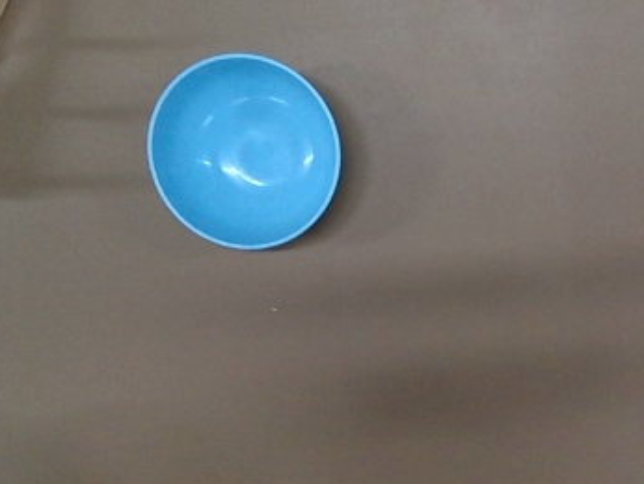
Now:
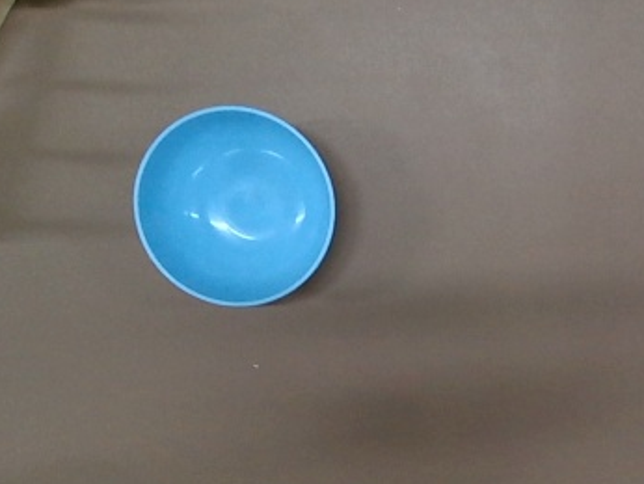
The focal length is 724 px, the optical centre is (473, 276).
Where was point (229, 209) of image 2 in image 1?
[240, 156]
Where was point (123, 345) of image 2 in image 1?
[148, 293]
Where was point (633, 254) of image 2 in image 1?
[636, 185]
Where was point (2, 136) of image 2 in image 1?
[22, 97]
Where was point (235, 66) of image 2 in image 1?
[238, 16]
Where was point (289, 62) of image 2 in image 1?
[290, 10]
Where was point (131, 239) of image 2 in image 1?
[149, 191]
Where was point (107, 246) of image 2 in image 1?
[126, 199]
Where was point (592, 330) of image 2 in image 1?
[599, 262]
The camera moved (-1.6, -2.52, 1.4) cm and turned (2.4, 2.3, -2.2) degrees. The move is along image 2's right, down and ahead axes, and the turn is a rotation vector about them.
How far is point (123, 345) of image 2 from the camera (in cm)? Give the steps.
Same point in image 1: (148, 293)
Lens distortion: small
With the camera's turn undone = (148, 293) rotated by (-2.4, -2.3, 2.2) degrees = (111, 311)
Parallax in y = 311 − 345 = -34 px
Pixels from centre = 311 − 276 = 35 px
Depth = (focal length × move down − pixels from centre × move ahead) / parallax = (724 × (-2.52) − 35 × 1.4) / (-34) = (-1824.48 − 49) / (-34) = -1873.48 / (-34) = 55.1 cm
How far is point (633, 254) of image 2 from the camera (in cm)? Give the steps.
Same point in image 1: (636, 185)
Lens distortion: small
With the camera's turn undone = (636, 185) rotated by (-2.4, -2.3, 2.2) degrees = (608, 222)
Parallax in y = 222 − 254 = -32 px
Pixels from centre = 222 − 276 = -54 px
Depth = (focal length × move down − pixels from centre × move ahead) / parallax = (724 × (-2.52) − (-54) × 1.4) / (-32) = (-1824.48 − (-75.6)) / (-32) = -1748.88 / (-32) = 54.7 cm
